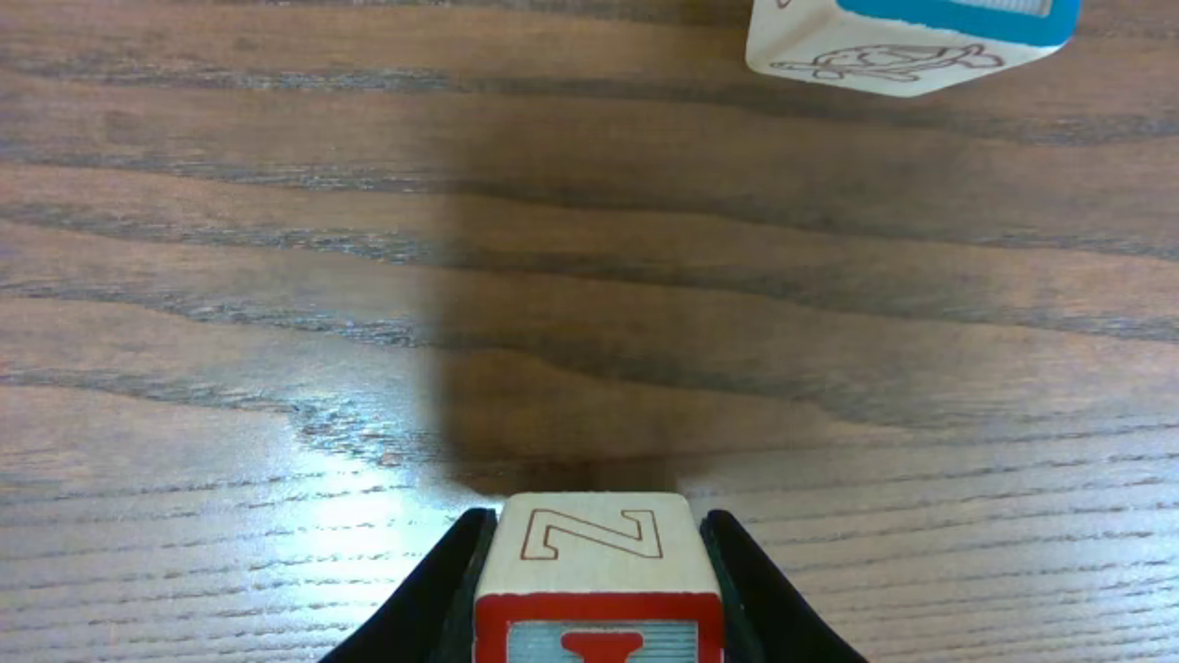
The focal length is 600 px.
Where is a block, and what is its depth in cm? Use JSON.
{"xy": [599, 592], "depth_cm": 7.1}
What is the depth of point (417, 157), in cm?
9.5
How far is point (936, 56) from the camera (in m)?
0.075
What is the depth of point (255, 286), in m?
0.097
